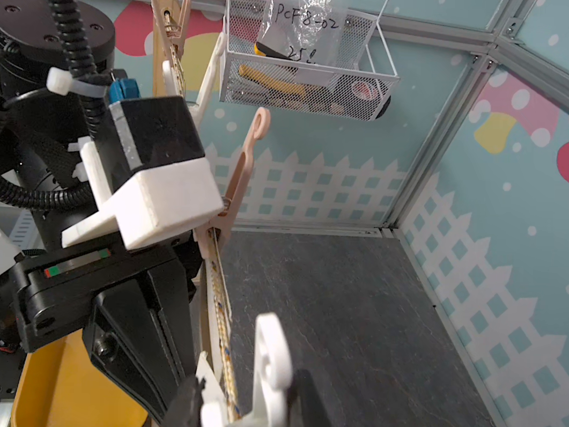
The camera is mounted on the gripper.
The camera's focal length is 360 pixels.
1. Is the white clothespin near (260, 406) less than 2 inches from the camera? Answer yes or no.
No.
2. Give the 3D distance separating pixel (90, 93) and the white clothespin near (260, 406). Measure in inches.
Around 4.6 inches.
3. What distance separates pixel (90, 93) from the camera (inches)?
Around 5.1 inches.
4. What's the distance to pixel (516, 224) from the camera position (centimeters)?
Around 67.2 centimeters.
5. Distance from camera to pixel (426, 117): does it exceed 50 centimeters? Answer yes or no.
Yes.
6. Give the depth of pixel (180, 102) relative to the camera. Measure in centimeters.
Around 12.7 centimeters.
